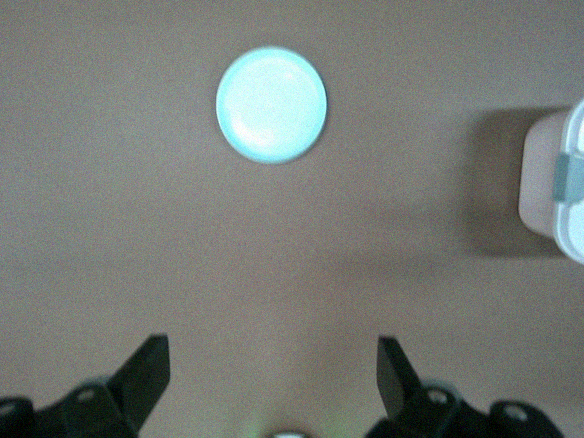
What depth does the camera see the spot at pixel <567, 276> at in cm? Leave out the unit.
63.3
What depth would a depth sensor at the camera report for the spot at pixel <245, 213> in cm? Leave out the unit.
63.9
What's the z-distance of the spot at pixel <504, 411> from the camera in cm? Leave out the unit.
9.7
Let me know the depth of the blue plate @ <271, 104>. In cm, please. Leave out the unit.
60.1
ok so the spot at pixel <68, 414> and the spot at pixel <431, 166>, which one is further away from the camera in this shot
spot at pixel <431, 166>
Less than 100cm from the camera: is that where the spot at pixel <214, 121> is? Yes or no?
yes
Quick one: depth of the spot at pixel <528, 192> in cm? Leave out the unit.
56.9
